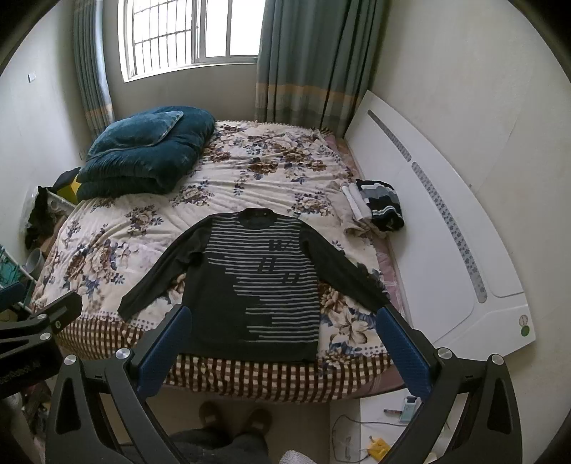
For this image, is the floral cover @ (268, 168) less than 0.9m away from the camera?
no
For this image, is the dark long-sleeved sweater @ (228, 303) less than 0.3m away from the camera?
no
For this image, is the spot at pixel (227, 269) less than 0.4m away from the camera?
no
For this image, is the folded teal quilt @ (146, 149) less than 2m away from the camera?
yes
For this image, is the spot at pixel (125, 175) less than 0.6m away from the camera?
no
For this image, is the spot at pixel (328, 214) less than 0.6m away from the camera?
no
